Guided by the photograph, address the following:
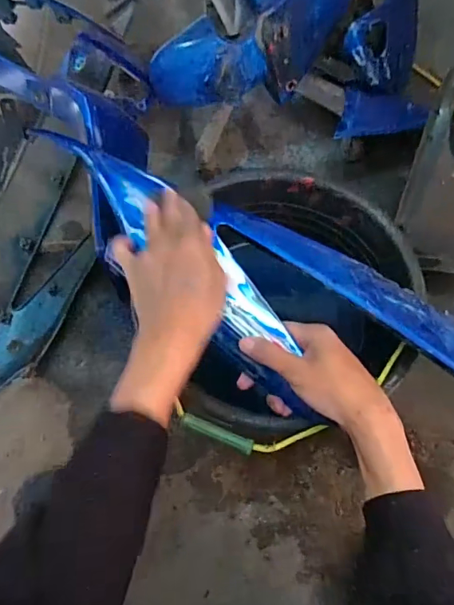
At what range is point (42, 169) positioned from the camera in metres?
0.799

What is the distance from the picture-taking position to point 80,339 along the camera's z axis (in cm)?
77.6

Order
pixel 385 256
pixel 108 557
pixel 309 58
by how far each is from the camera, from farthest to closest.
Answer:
1. pixel 309 58
2. pixel 385 256
3. pixel 108 557

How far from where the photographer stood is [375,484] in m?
0.377

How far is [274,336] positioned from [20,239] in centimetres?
54.5

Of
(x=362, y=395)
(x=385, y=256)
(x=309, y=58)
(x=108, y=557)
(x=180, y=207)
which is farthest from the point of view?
(x=309, y=58)

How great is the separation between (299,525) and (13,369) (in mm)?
511

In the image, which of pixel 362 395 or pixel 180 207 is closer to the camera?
pixel 362 395

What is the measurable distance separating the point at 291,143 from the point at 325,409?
656 millimetres

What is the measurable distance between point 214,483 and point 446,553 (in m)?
0.375

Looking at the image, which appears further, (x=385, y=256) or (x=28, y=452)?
(x=28, y=452)

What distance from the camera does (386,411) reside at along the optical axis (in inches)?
15.43

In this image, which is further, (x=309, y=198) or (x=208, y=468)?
(x=208, y=468)

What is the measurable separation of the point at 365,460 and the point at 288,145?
2.262 ft

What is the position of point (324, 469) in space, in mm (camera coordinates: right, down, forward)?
(146, 251, 687)

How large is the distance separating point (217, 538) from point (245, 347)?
36.4cm

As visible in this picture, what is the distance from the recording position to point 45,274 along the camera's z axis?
79.9cm

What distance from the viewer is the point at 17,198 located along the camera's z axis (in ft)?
2.574

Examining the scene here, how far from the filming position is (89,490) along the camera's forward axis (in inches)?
13.99

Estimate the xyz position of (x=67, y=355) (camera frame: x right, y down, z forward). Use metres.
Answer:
(-0.267, 0.089, 0.761)

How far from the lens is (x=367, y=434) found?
387 millimetres

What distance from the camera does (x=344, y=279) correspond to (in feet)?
1.555

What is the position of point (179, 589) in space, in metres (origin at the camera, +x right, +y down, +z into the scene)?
(-0.066, 0.394, 0.623)
